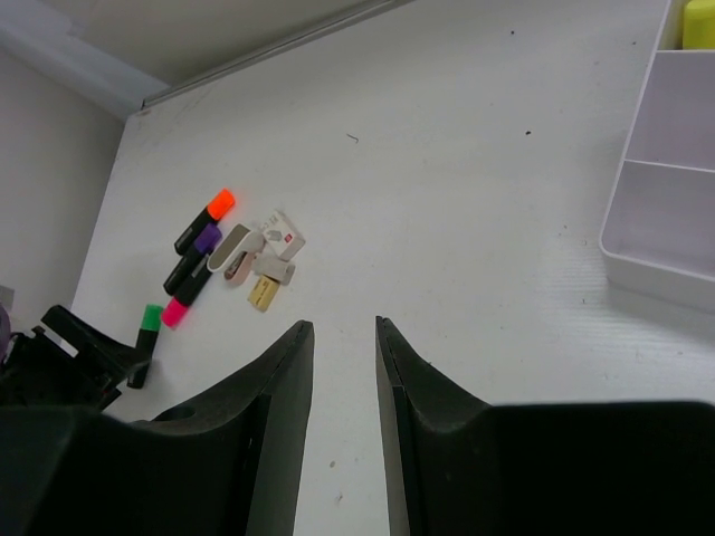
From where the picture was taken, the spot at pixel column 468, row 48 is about 0.430 m away.
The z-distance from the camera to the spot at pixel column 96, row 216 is 0.796 m.
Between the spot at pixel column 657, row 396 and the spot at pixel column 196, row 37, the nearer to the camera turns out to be the spot at pixel column 657, row 396.
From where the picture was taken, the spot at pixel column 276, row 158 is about 0.533 m away.
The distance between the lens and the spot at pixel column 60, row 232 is 0.742 m.
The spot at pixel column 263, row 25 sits 0.615 m from the camera.
